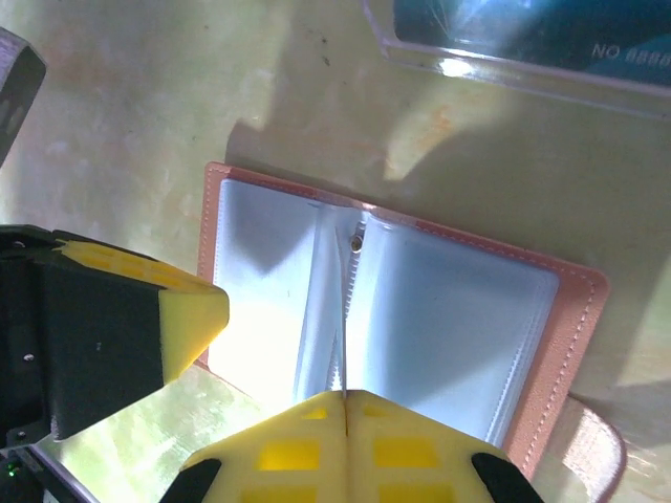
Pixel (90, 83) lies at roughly 23.0 cm from the camera.
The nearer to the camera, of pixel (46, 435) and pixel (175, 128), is pixel (46, 435).
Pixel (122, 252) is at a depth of 16.7 cm.
